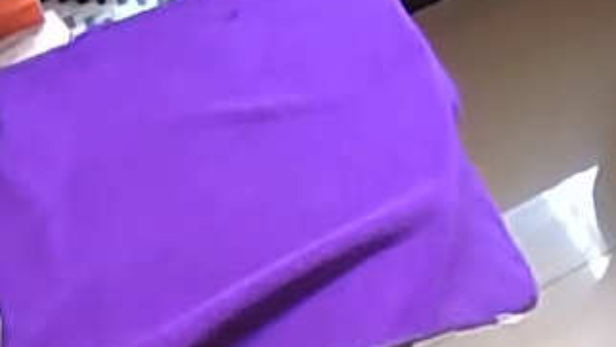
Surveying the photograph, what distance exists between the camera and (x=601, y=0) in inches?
72.05

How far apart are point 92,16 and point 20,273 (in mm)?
224

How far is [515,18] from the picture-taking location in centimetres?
181.1

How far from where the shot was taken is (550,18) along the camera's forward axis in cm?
182.6

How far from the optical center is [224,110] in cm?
80.1

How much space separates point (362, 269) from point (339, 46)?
0.632 feet

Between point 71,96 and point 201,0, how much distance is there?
131 mm

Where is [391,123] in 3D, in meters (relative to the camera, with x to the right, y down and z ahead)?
(0.060, -0.037, 0.806)

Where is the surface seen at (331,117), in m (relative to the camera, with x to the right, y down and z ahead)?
(0.017, -0.041, 0.805)

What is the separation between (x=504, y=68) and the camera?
185.3 cm

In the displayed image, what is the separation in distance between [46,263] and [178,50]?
189 mm

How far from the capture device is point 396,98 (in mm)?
819

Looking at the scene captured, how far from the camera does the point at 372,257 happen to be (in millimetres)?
738

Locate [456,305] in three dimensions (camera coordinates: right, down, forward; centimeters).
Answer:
(9.9, 8.8, 75.6)

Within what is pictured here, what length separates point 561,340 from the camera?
146.5 centimetres

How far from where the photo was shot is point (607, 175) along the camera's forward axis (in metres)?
2.006
